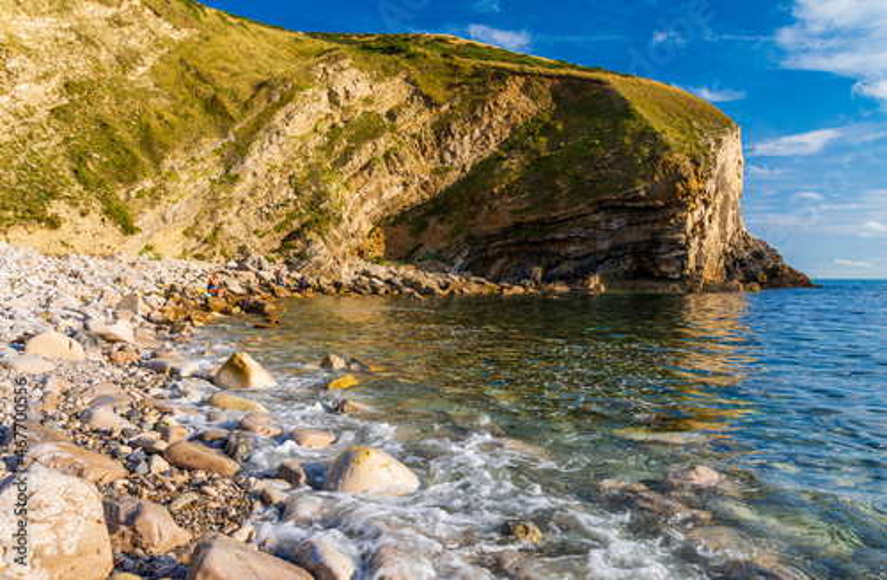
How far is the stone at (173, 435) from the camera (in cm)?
585.5
